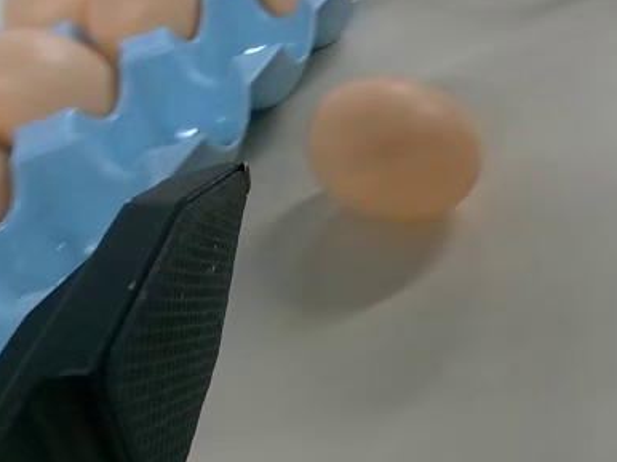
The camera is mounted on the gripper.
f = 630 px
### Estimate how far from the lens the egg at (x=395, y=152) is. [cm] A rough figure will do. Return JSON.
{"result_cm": 17}

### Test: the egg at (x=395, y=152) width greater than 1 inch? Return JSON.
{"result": true}

